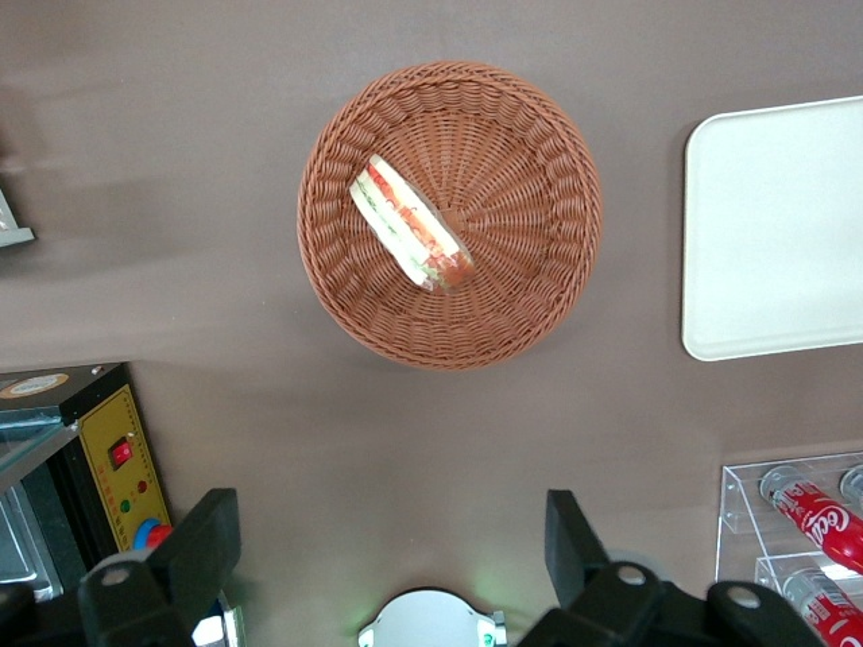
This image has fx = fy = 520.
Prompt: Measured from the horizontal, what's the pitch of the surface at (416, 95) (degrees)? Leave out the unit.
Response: 67

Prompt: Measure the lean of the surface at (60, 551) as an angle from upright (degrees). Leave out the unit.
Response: 89

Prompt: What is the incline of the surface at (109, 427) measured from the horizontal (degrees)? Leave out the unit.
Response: 88

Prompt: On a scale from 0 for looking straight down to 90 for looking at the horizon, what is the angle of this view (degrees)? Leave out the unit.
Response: 17

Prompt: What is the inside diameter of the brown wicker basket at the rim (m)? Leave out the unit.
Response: 0.27

